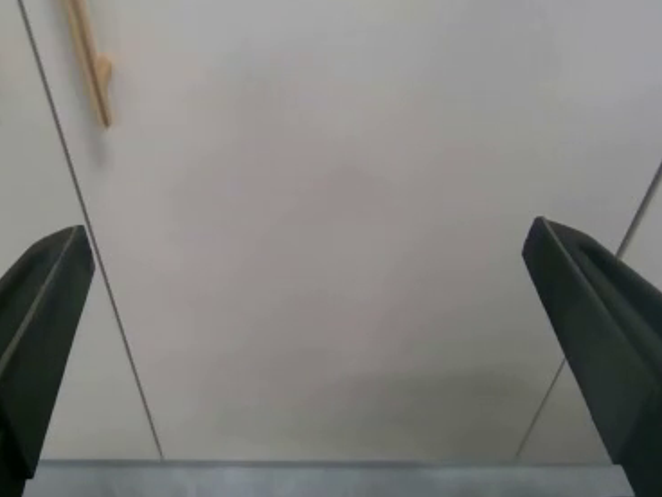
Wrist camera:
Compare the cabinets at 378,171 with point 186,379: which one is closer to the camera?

the cabinets at 378,171

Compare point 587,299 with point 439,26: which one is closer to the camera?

point 587,299

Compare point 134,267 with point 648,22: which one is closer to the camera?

point 648,22

